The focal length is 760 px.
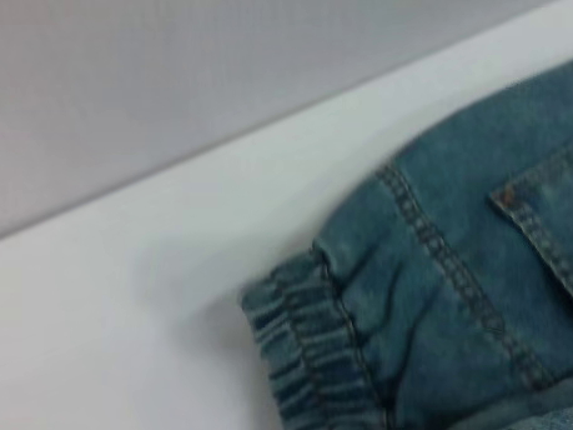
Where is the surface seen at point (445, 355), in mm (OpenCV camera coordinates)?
(67, 59, 324)

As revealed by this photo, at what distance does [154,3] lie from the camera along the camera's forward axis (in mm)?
293

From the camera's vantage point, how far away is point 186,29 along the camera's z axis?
31.3 centimetres

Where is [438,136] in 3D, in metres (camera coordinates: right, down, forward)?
(0.074, -0.038, 0.378)

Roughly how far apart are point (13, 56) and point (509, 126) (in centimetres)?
23.2

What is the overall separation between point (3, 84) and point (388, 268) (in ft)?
0.591

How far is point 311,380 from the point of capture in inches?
12.74

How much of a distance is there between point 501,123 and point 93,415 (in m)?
0.236

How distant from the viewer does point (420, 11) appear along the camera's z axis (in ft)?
1.205

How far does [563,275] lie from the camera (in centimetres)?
33.9

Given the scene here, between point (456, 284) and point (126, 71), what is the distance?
0.555 ft

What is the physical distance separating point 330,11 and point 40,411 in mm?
216

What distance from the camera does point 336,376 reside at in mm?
324

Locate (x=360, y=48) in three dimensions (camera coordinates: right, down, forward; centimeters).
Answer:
(3.5, -8.0, 37.2)

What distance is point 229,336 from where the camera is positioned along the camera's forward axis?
0.339 meters

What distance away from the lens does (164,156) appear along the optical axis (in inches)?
14.74

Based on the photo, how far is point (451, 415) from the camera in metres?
0.314

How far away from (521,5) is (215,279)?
0.213 meters
